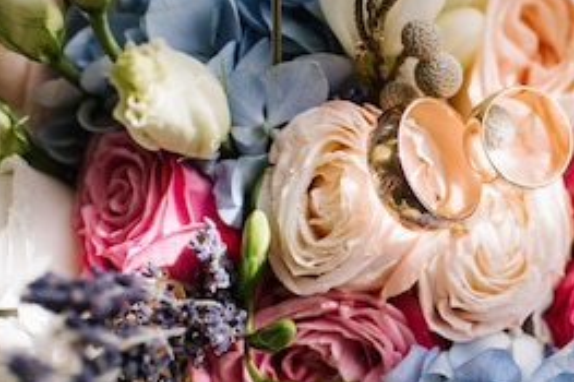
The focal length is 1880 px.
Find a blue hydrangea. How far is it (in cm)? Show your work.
Location: (208, 33)
Edge pixels: (42, 92), (326, 22)
Size in the image = sqrt((326 - 42)^2 + (92 - 22)^2) = 292 px
Actual size: about 6.3 cm
Depth = focal length * actual size / size in the image = 1880 * 6.3 / 292 = 40.6 cm
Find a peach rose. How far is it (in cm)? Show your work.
Location: (335, 208)
Edge pixels: (304, 112), (361, 291)
Size in the image = sqrt((361 - 304)^2 + (291 - 112)^2) = 188 px
Actual size: about 3.9 cm
Depth = focal length * actual size / size in the image = 1880 * 3.9 / 188 = 39.0 cm
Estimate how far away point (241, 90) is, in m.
0.397
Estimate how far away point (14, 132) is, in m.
0.395
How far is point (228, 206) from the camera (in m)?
0.394
